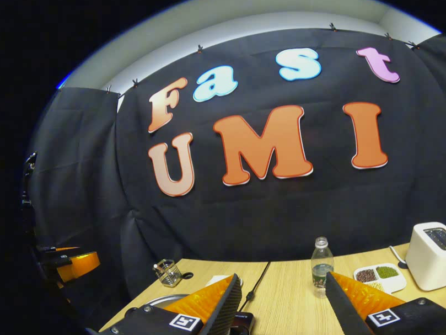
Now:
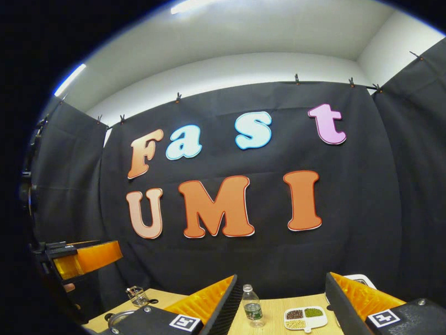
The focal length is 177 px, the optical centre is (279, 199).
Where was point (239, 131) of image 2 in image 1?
[282, 65]
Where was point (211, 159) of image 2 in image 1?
[252, 93]
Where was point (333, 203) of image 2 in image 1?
[397, 142]
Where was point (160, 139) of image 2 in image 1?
[184, 86]
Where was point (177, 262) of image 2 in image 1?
[215, 219]
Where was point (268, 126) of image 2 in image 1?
[316, 60]
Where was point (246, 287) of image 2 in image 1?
[320, 241]
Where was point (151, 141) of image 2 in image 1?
[174, 90]
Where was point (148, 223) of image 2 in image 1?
[177, 176]
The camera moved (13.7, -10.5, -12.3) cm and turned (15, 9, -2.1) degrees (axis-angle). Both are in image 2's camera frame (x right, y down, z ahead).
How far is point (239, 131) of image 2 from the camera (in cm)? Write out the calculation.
In image 1: (282, 65)
Lens distortion: too large to triangulate
Depth by eye: about 81.6 cm
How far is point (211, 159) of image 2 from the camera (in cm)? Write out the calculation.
In image 1: (252, 93)
Lens distortion: too large to triangulate
Depth by eye: about 80.3 cm
